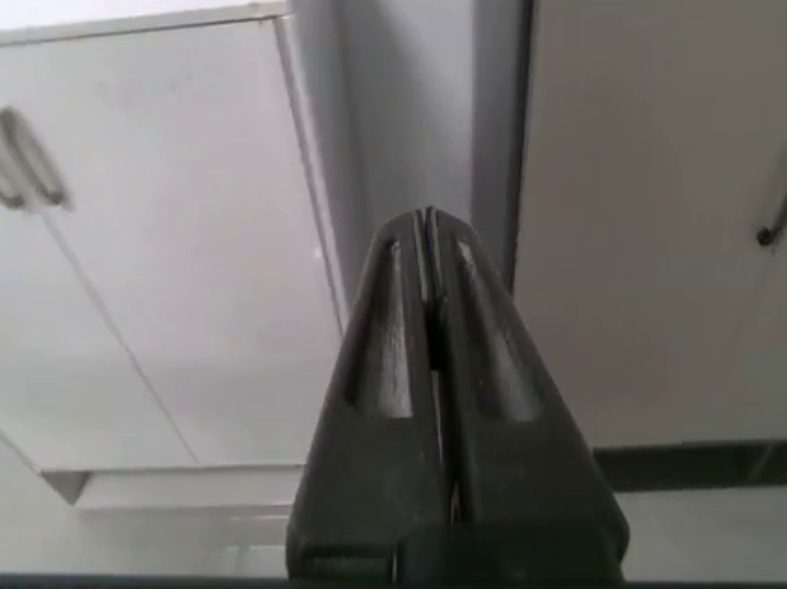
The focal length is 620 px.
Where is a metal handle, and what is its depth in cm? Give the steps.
Location: (30, 155)
Edges: (1, 112), (62, 203)
Size in the image = √((62 − 1)² + (203 − 112)²) = 110 px
Physical size ≈ 11.5 cm
Distance from the camera = focal length × physical size ÷ size in the image = 620 × 11.5 ÷ 110 = 64.8 cm
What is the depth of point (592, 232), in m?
0.710
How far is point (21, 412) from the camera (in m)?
1.054
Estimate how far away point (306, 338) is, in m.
0.866
